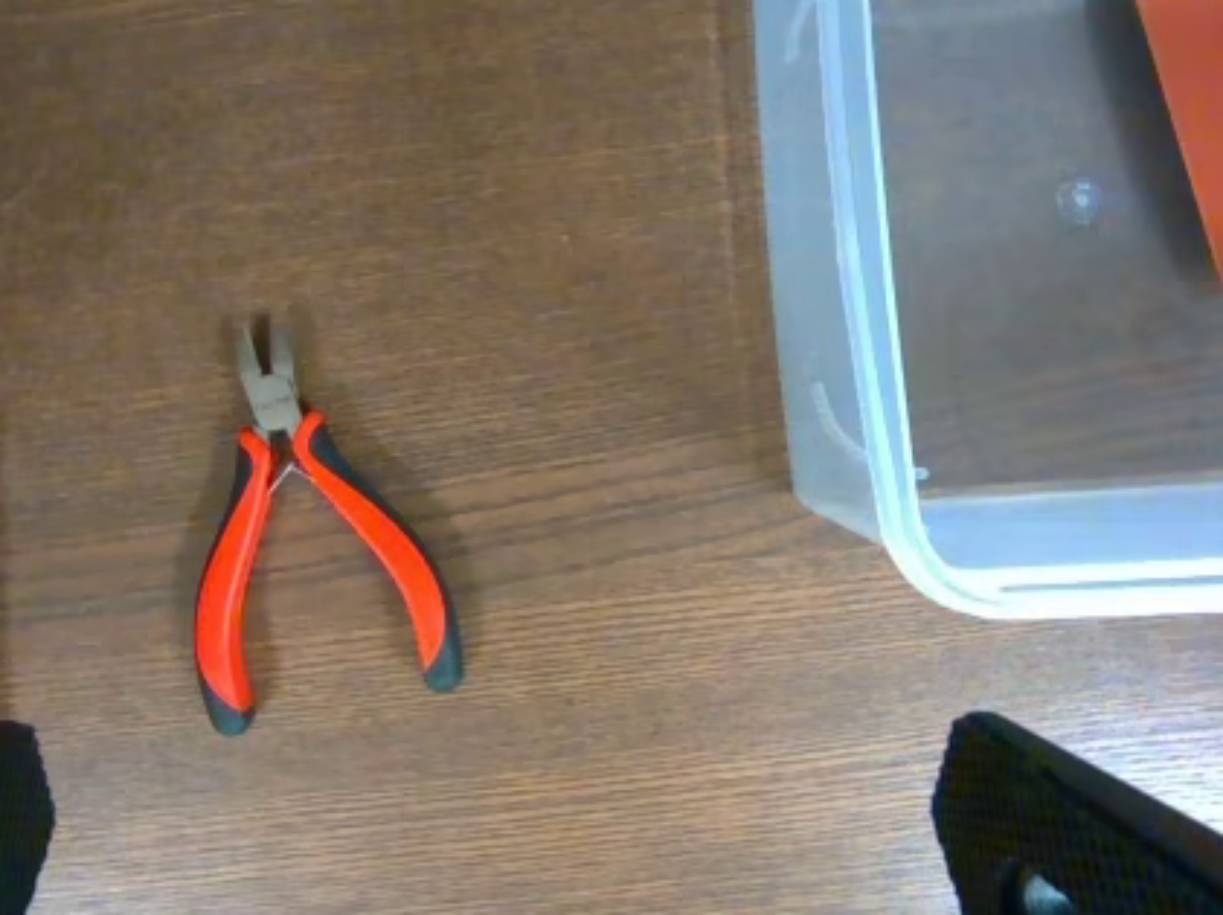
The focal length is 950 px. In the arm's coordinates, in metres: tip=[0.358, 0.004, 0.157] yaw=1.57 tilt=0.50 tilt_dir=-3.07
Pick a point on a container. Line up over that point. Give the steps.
Container: pixel (1114, 442)
Spot straight below the gripper: (521, 581)
Offset right in the image ≈ 0.164 m
Offset up in the image ≈ 0.040 m
Image right, in the arm's axes = (cos(yaw), sin(yaw)) = (cos(1.57), sin(1.57)) = (0.001, 1.000)
Image up, in the arm's axes = (-sin(yaw), cos(yaw)) = (-1.000, 0.001)
Move = offset right · image right + offset up · image up = 0.164 · (0.001, 1.000) + 0.040 · (-1.000, 0.001) = (-0.040, 0.164) m
Goal = tip + move = (0.358, 0.004) + (-0.040, 0.164) = (0.318, 0.168) m
Distance to move = √((-0.040)² + 0.164²) = 0.169 m
Lined up before the move (within 0.02 m)? 0.169 ≥ 0.02, so no
